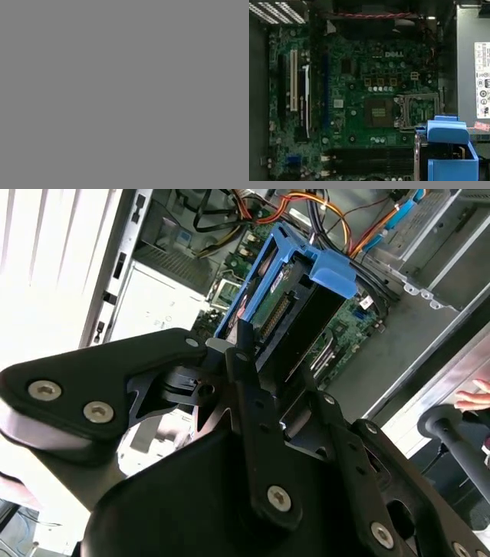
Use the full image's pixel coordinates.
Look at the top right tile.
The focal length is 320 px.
(1) What distance separates the spot at (272,161) from the camera?
A. 74.6 cm B. 47.2 cm
Solution: B.
(2) distance camera the spot at (330,156)
A. 79.9 cm B. 46.2 cm
Solution: B.
(3) State how much farther from the camera the spot at (300,178) is than the disk at (451,176).
A. 75.3 cm B. 34.6 cm
Solution: B.
